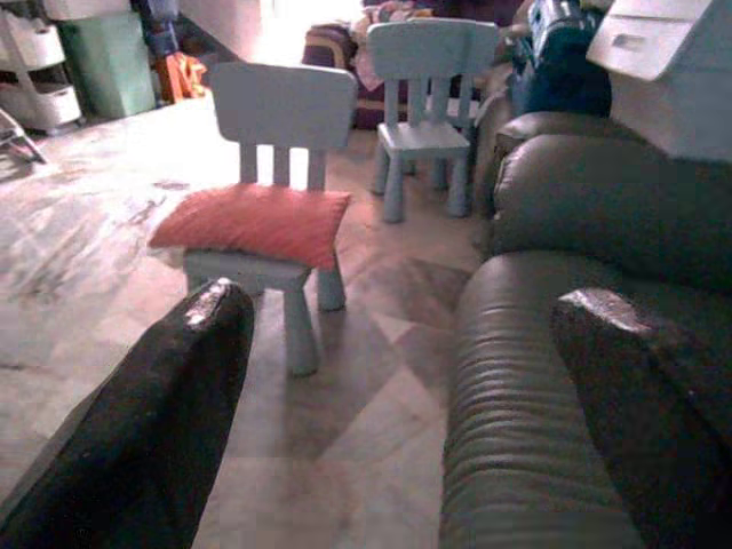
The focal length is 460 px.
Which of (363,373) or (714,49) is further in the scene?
(363,373)

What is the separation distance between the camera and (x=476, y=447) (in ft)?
1.728

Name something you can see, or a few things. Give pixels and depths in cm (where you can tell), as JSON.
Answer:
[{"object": "red pillow", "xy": [253, 223], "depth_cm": 101.5}, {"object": "pale tiled floor", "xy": [138, 297]}, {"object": "small pale blue chair", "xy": [280, 109]}]

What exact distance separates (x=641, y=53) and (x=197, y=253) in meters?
0.946

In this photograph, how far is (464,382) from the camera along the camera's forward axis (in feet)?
1.999

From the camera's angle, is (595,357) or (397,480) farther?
(397,480)

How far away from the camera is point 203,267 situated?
3.368 feet

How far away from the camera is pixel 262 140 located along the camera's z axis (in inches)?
44.93

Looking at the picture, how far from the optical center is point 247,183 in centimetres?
119.2

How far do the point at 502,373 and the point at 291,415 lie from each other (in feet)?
1.946

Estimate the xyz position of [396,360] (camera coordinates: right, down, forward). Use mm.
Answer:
(70, 226, 1182)

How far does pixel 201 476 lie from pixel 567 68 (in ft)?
3.828

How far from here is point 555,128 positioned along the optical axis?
36.36 inches

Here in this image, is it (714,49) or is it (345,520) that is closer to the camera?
(714,49)

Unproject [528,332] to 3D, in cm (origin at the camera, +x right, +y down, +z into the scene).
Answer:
(21.7, 8.3, 63.6)

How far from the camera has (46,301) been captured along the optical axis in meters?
1.351

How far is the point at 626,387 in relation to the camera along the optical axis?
0.253ft

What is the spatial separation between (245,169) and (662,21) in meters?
0.912
